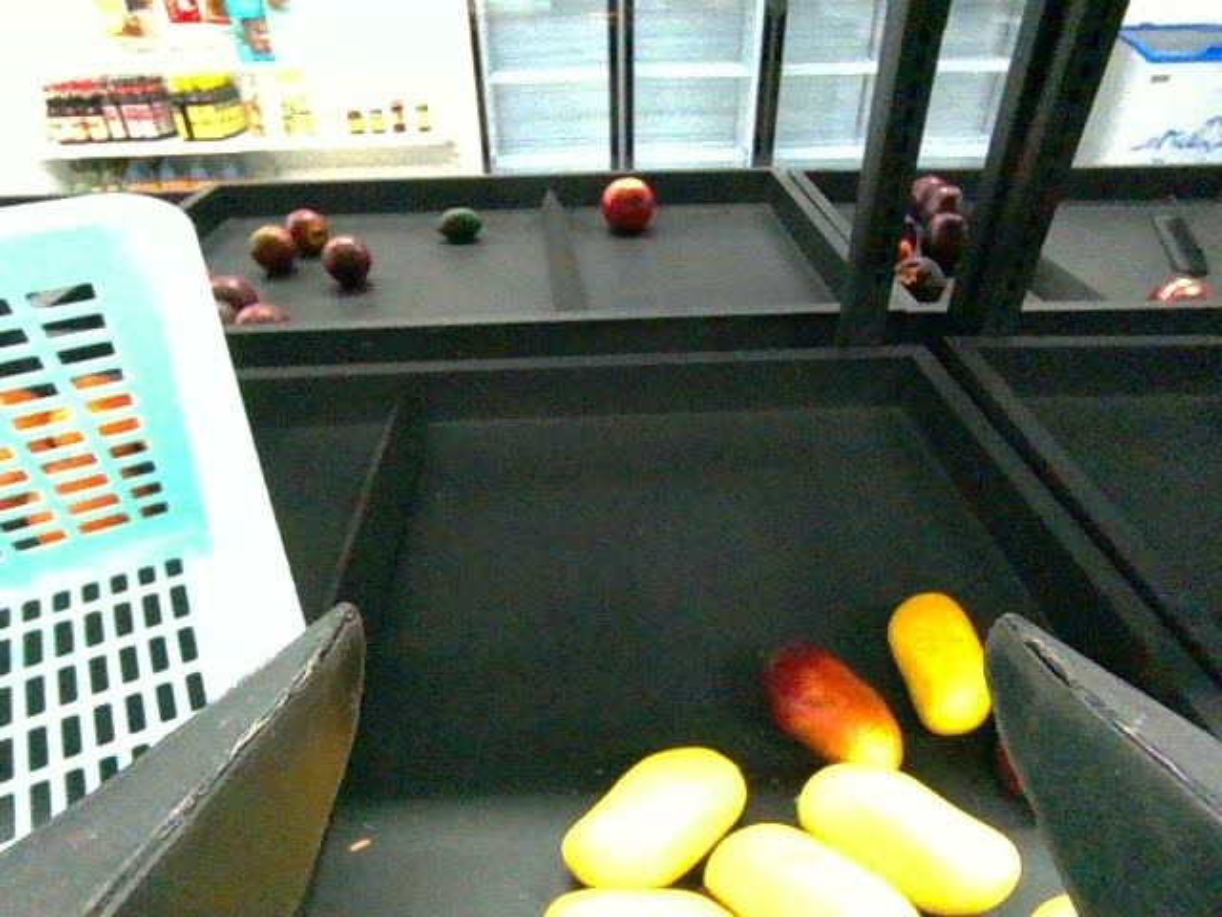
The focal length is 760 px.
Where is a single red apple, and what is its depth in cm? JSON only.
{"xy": [627, 203], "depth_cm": 140.3}
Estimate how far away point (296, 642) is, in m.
0.088
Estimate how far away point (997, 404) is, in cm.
77.8
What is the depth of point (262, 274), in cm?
133.1
